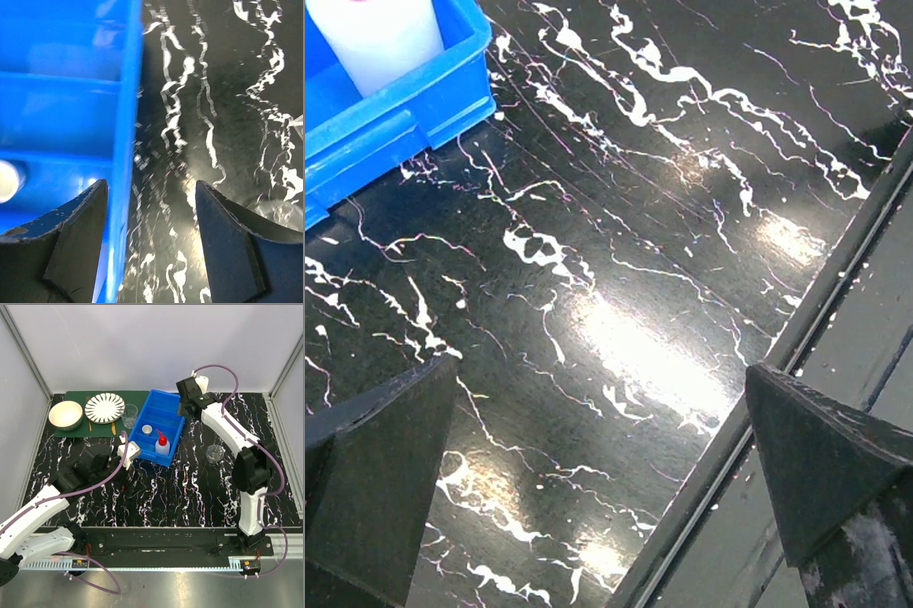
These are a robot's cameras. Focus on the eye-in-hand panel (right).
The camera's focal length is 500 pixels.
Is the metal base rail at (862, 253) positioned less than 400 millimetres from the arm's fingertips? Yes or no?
Yes.
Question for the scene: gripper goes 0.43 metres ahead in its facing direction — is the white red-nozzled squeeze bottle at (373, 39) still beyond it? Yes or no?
No.
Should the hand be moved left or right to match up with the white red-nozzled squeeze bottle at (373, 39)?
left
